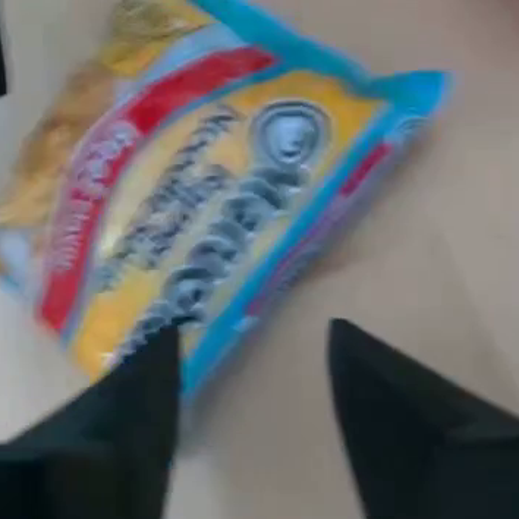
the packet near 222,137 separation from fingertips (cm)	6.6
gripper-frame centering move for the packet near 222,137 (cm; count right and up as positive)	[-0.5, 4.1]
